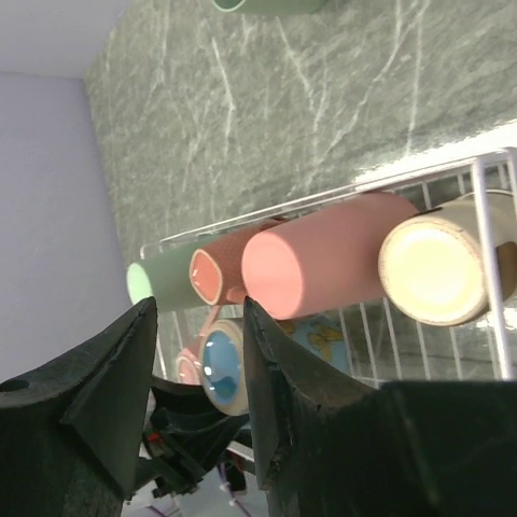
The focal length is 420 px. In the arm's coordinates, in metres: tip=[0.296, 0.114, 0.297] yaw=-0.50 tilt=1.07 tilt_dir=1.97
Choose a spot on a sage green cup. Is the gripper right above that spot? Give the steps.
Sage green cup: at (159, 277)
Going straight down, the gripper lands at: (435, 243)
Offset right in the picture ≈ -0.265 m
Offset up in the picture ≈ -0.091 m
Picture right, in the arm's axes = (cos(yaw), sin(yaw)) = (cos(-0.50), sin(-0.50)) = (0.878, -0.479)
Picture up, in the arm's axes = (-sin(yaw), cos(yaw)) = (0.479, 0.878)
Move = offset right × picture right + offset up × picture up = -0.265 × (0.878, -0.479) + (-0.091) × (0.479, 0.878) = (-0.276, 0.047) m
Goal = tip + move = (0.296, 0.114) + (-0.276, 0.047) = (0.020, 0.161) m
Distance to move = √((-0.276)² + 0.047²) = 0.280 m
Lined up (within 0.02 m)? 0.280 ≥ 0.02, so no
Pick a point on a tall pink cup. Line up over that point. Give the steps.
Tall pink cup: at (308, 266)
Going straight down, the gripper lands at: (435, 243)
Offset right in the picture ≈ -0.055 m
Offset up in the picture ≈ -0.021 m
Picture right, in the arm's axes = (cos(yaw), sin(yaw)) = (cos(-0.50), sin(-0.50)) = (0.878, -0.479)
Picture up, in the arm's axes = (-sin(yaw), cos(yaw)) = (0.479, 0.878)
Move = offset right × picture right + offset up × picture up = -0.055 × (0.878, -0.479) + (-0.021) × (0.479, 0.878) = (-0.058, 0.008) m
Goal = tip + move = (0.296, 0.114) + (-0.058, 0.008) = (0.238, 0.122) m
Distance to move = √((-0.058)² + 0.008²) = 0.059 m
Lined up to begin with (within 0.02 m)? 0.059 ≥ 0.02, so no
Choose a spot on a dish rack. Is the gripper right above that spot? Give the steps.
Dish rack: at (502, 347)
Going straight down, the gripper lands at: (435, 243)
Offset right in the picture ≈ 0.045 m
Offset up in the picture ≈ -0.040 m
Picture right, in the arm's axes = (cos(yaw), sin(yaw)) = (cos(-0.50), sin(-0.50)) = (0.878, -0.479)
Picture up, in the arm's axes = (-sin(yaw), cos(yaw)) = (0.479, 0.878)
Move = offset right × picture right + offset up × picture up = 0.045 × (0.878, -0.479) + (-0.040) × (0.479, 0.878) = (0.020, -0.057) m
Goal = tip + move = (0.296, 0.114) + (0.020, -0.057) = (0.316, 0.057) m
Distance to move = √(0.020² + (-0.057)²) = 0.060 m
Lined up (within 0.02 m)? 0.060 ≥ 0.02, so no
